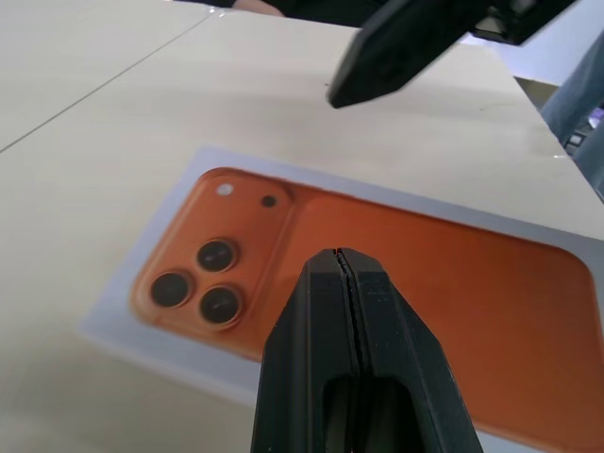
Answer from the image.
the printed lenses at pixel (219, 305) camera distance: 118 millimeters.
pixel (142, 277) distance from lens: 124 millimeters.
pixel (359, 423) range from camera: 62 millimeters.
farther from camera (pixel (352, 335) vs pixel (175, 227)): Pixel (175, 227).
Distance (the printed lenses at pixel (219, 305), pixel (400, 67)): 112 millimeters.
